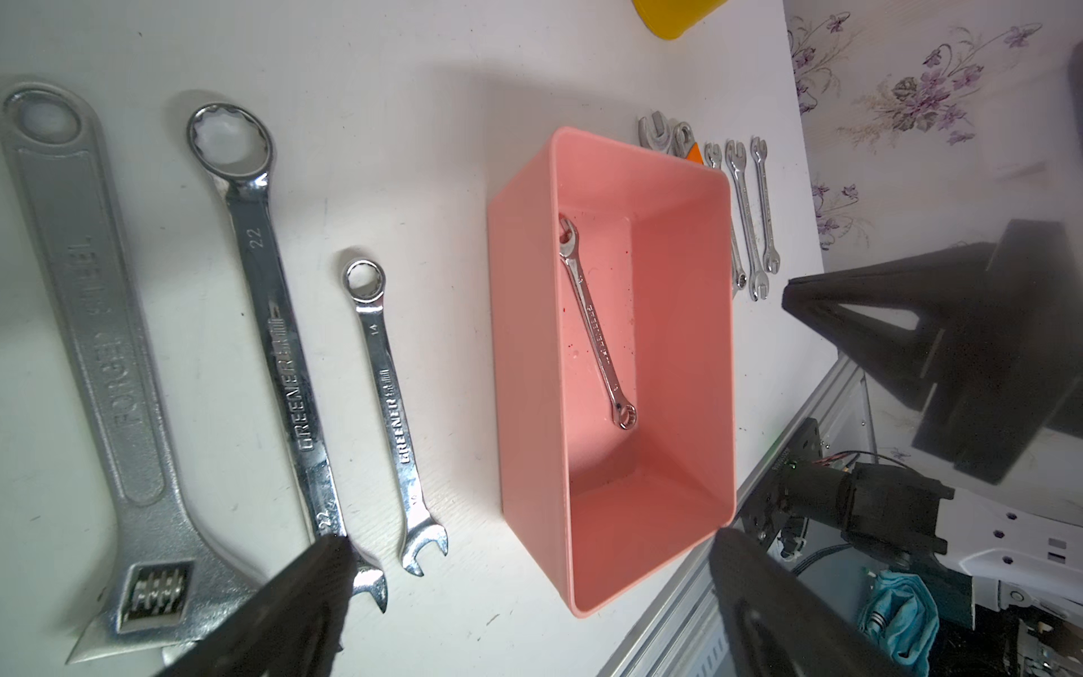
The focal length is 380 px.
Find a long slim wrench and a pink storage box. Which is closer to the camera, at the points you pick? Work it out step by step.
Long slim wrench: pixel (423, 532), depth ≈ 22.7 cm
Pink storage box: pixel (615, 497), depth ≈ 29.9 cm
Comparison: 22.7 < 29.9
Answer: long slim wrench
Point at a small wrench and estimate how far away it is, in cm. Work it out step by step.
Pixel: (622, 410)
Edges: (563, 230), (629, 429)
Span in pixels = sqrt((629 - 563)^2 + (429 - 230)^2) = 210 px
Actual span ≈ 16.4 cm
Depth = focal length * actual span / span in pixels = 380 * 16.4 / 210 = 29.7 cm
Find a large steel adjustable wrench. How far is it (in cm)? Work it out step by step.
Pixel: (178, 588)
Edges: (98, 122), (166, 645)
Span in pixels = sqrt((166 - 98)^2 + (645 - 122)^2) = 527 px
Actual span ≈ 20.3 cm
Depth = focal length * actual span / span in pixels = 380 * 20.3 / 527 = 14.6 cm
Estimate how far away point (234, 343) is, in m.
0.178
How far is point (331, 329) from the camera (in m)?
0.201
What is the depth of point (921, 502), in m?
0.377
